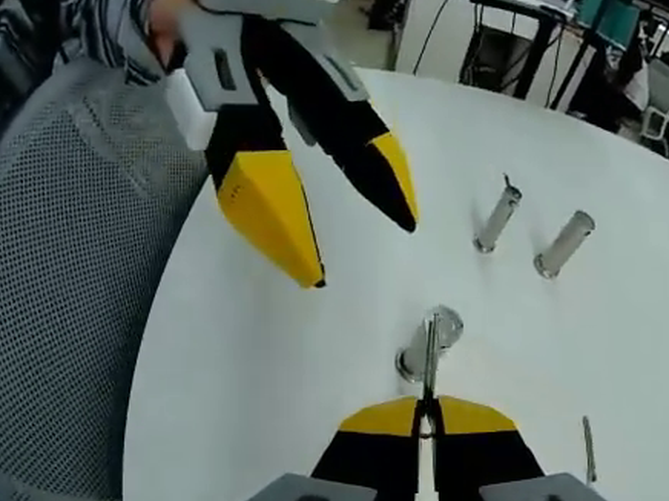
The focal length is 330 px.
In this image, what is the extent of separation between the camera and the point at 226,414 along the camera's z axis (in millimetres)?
171

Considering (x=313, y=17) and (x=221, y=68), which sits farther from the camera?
(x=313, y=17)

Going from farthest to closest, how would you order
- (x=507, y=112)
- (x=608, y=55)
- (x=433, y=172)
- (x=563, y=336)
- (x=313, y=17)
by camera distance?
(x=608, y=55)
(x=507, y=112)
(x=433, y=172)
(x=563, y=336)
(x=313, y=17)

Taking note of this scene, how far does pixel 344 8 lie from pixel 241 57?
4.69 m

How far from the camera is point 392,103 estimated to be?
0.38 metres

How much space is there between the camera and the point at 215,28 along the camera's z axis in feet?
0.35

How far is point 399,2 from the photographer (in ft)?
8.56

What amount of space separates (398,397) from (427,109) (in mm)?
346

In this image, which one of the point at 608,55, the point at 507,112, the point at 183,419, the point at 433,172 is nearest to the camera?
the point at 183,419

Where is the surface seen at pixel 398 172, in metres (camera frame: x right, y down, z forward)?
(0.028, -0.036, 0.144)

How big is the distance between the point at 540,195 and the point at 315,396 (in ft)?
0.97

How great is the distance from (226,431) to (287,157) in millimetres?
158

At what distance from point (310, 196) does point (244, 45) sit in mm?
164

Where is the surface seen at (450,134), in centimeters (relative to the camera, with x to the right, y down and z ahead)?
(13.1, -13.9, 34.6)

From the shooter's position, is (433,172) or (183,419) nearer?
(183,419)

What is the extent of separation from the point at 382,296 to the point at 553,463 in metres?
0.17

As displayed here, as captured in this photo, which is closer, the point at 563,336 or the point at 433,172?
the point at 563,336

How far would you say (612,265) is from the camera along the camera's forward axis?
0.777 ft

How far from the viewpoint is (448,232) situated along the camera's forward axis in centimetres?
25.6

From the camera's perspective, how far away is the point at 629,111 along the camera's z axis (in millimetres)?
1317

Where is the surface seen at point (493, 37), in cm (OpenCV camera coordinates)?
(105.0, -158.1, 177.7)

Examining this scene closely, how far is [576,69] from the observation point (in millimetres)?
1192

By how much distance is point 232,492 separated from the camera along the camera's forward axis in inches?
5.61
